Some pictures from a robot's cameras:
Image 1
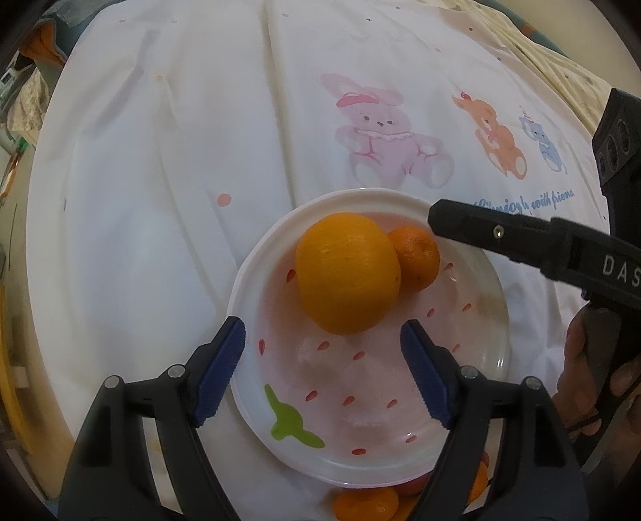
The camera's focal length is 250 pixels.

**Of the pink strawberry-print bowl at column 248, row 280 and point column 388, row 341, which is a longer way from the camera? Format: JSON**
{"value": "point column 388, row 341"}

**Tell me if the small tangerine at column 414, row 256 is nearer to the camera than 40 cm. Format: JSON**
{"value": true}

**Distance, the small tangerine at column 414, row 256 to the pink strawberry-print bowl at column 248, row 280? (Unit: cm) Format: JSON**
{"value_cm": 9.9}

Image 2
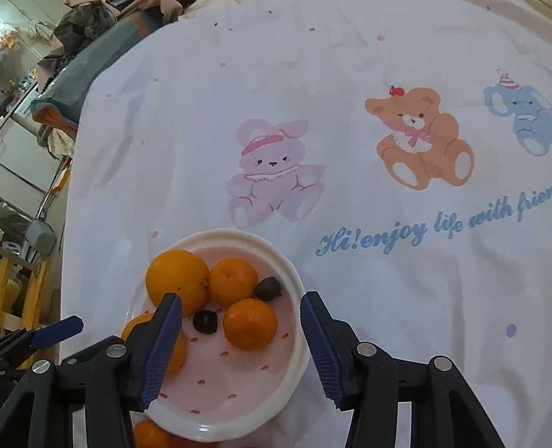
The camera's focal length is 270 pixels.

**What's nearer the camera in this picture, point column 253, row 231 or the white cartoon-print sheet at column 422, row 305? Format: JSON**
{"value": "white cartoon-print sheet at column 422, row 305"}

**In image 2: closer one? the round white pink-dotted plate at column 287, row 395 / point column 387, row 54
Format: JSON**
{"value": "round white pink-dotted plate at column 287, row 395"}

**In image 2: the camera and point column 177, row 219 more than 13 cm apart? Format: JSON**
{"value": true}

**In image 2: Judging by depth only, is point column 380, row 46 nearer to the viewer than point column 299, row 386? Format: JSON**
{"value": false}

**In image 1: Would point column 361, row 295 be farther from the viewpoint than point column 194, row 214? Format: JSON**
{"value": false}

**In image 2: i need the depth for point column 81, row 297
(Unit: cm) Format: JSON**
{"value_cm": 27.4}

